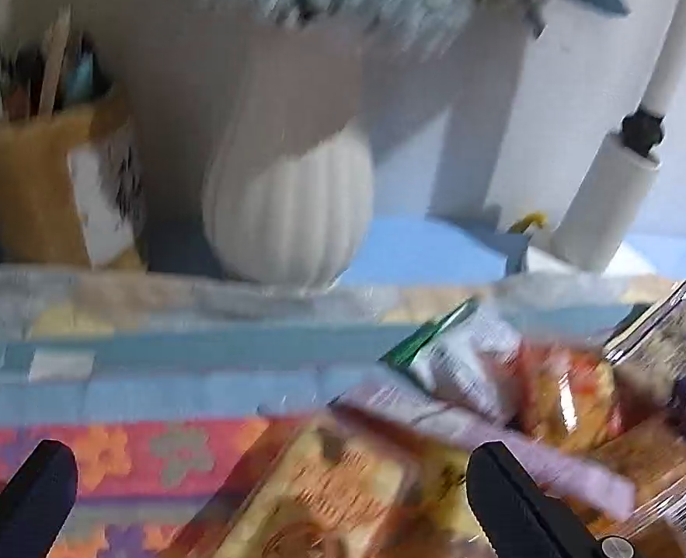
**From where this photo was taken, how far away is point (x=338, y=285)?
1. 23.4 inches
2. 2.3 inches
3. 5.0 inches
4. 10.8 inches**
4. 10.8 inches

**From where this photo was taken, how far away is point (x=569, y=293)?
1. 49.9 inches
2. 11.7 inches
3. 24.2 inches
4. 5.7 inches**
2. 11.7 inches

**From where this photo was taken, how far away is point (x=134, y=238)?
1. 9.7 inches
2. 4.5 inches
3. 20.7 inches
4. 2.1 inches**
1. 9.7 inches

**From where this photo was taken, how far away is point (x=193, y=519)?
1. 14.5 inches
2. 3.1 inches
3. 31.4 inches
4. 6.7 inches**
4. 6.7 inches

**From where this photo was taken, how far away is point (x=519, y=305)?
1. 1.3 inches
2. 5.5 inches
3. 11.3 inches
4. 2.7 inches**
3. 11.3 inches

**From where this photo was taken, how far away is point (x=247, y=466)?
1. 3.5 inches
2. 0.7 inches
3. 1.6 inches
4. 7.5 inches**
4. 7.5 inches

